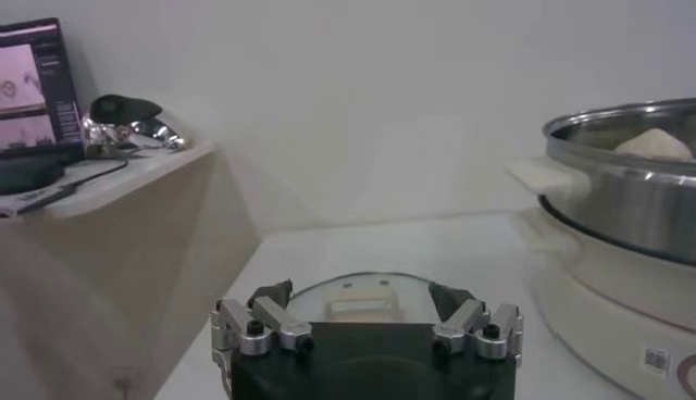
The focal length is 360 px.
1. Find the distance between the point at (29, 66) and the camera.
676 millimetres
2. Say whether the point at (327, 290) sits closer to the lens than the point at (298, 248) does. Reply YES or NO.
YES
3. Give me the difference in range between the point at (210, 97) and the point at (378, 294), the first being farther.
268 millimetres
4. Between the point at (195, 92) and the point at (2, 283), which is further from where the shot was taken?
the point at (2, 283)
5. Now find how far the point at (210, 97) is from the point at (2, 283).
781 millimetres
6. The point at (327, 290) to the point at (29, 66), how far?
711 millimetres
7. How far do you reckon the point at (298, 248) is from the point at (195, 92)?
358 millimetres
